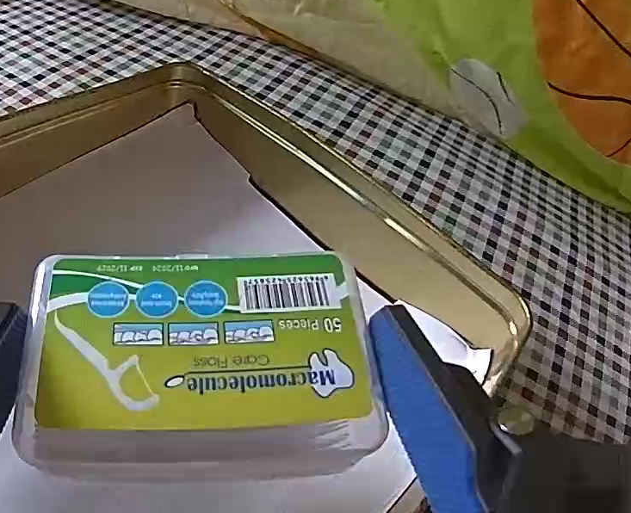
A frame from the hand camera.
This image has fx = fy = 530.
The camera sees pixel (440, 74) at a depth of 32.9 cm.
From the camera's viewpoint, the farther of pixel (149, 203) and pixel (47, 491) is pixel (149, 203).
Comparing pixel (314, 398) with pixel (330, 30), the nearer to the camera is pixel (314, 398).
